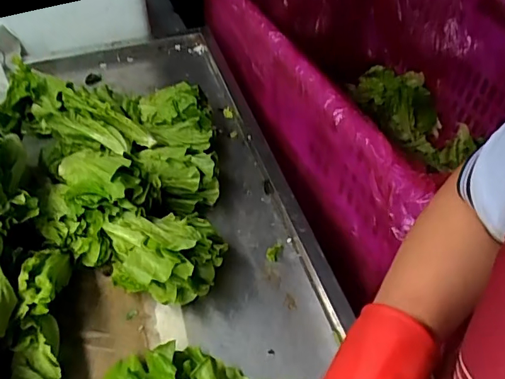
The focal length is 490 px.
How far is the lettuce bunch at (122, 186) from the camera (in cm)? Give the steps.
Edge pixels: (183, 81), (183, 305)
Actual size ~ 25.6 cm
Apparent size = 305 - 81 = 224 px
Depth = focal length * actual size / apparent size = 490 * 25.6 / 224 = 56.0 cm
